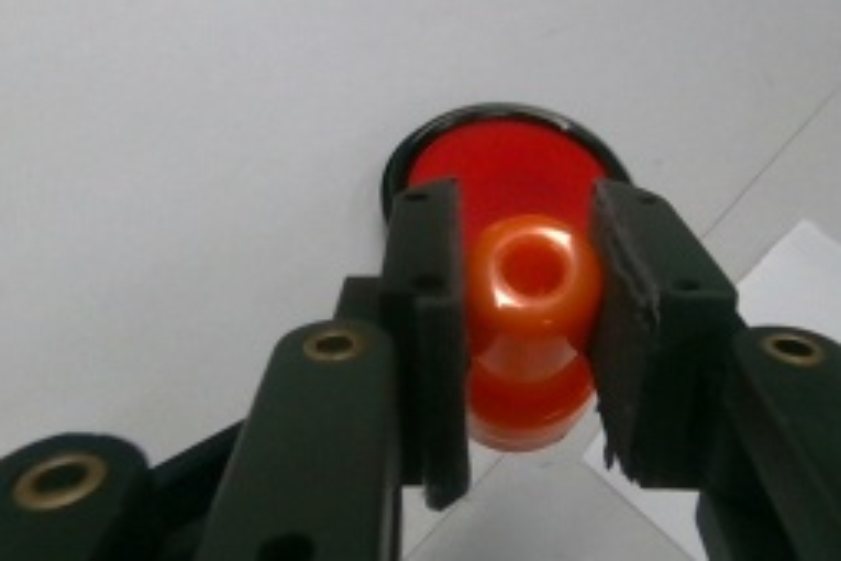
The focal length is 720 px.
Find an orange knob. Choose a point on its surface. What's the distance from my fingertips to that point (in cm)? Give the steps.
Where the fingertips would meet: pixel (506, 279), depth ≈ 10.8 cm
Orange knob: pixel (529, 265), depth ≈ 10.4 cm
Forward = object depth - fingertip depth = 10.4 - 10.8 = -0.4 cm
Right of the fingertips ≈ 0.3 cm
Down from the fingertips ≈ -0.2 cm
Straight-line distance = sqrt(forward^2 + right^2 + down^2) = sqrt((-0.4)^2 + 0.3^2 + (-0.2)^2) = 0.5 cm
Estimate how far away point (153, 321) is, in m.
0.171
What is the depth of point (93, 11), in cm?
23.1
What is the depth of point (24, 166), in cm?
19.3
